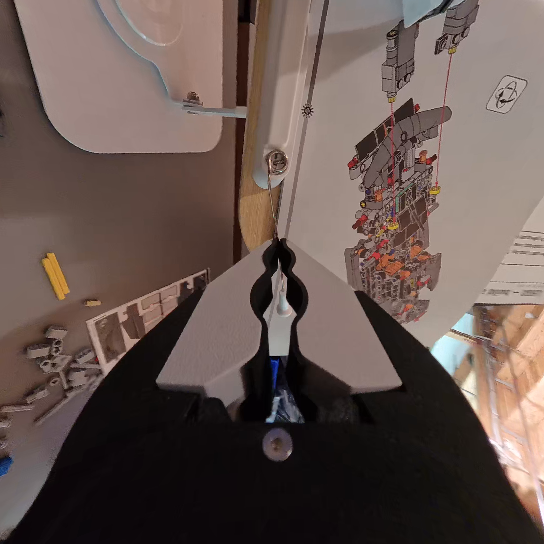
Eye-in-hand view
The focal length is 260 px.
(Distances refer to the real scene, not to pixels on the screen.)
(1) How far is the spot at pixel (x=463, y=262) to the spot at pixel (x=48, y=280)?
Solution: approximately 33.7 cm
(2) Which is the closer of the two, the spot at pixel (x=164, y=196) or the spot at pixel (x=496, y=39)?
Solution: the spot at pixel (x=496, y=39)
(3) Are the camera and the spot at pixel (x=48, y=280) more than 10 cm apart? (Y/N)
Solution: Y
(4) Check the photo: how much farther is the spot at pixel (x=56, y=332) than the spot at pixel (x=463, y=262)?
Solution: approximately 4.0 cm
(5) Report the depth value at the spot at pixel (x=376, y=283).
Solution: approximately 19.2 cm
(6) In this image, is the spot at pixel (x=344, y=261) over 10 cm away from the camera? (Y/N)
Solution: Y
